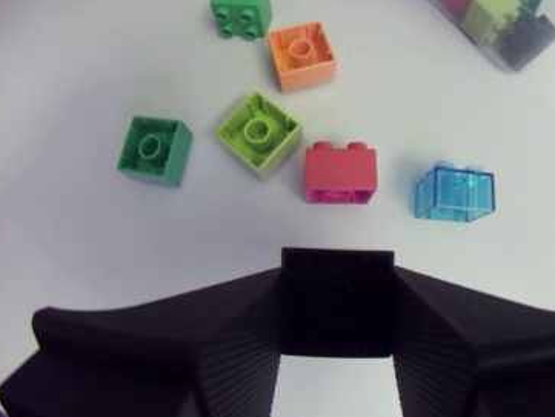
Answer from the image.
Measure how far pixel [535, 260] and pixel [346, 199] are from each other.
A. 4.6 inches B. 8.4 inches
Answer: A
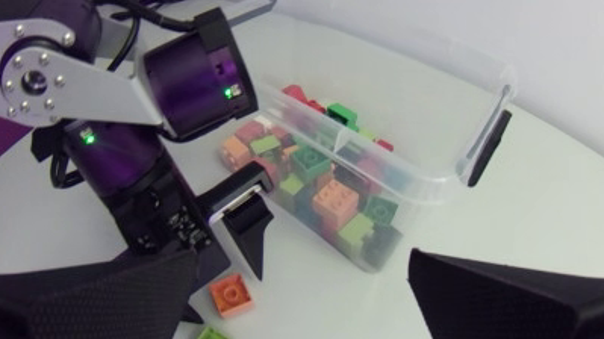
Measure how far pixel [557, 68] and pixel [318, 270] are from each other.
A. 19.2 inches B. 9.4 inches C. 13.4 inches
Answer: A
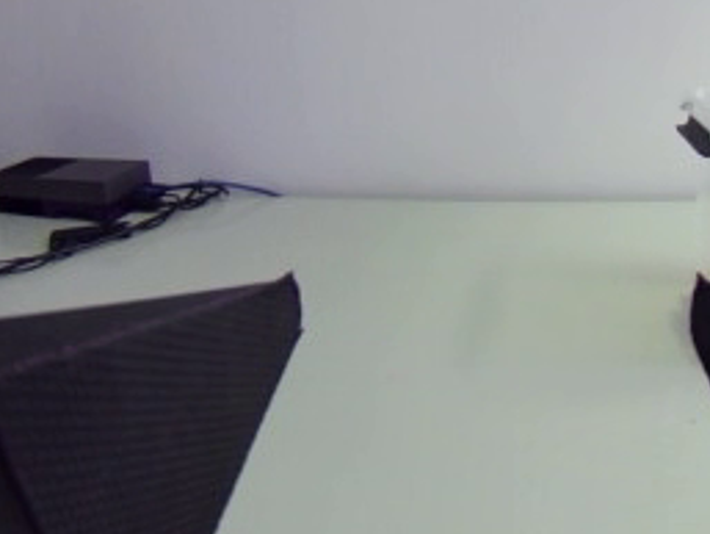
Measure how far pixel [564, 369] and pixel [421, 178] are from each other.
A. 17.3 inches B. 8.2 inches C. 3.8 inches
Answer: A
